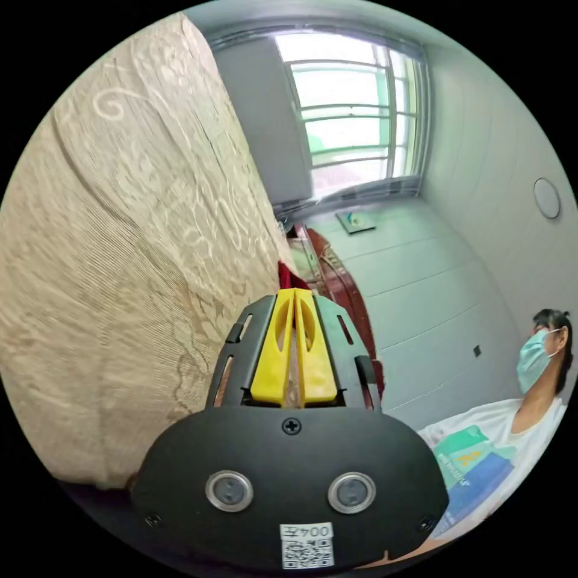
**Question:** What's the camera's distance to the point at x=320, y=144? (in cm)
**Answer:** 180.8 centimeters

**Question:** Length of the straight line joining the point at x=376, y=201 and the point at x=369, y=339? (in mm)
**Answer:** 2426 millimeters

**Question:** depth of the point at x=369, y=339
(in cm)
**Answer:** 147.9 centimeters

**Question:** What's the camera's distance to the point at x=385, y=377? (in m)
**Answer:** 1.336 meters

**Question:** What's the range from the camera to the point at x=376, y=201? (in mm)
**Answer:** 2515 millimeters

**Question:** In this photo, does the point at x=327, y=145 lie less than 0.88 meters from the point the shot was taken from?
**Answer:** no

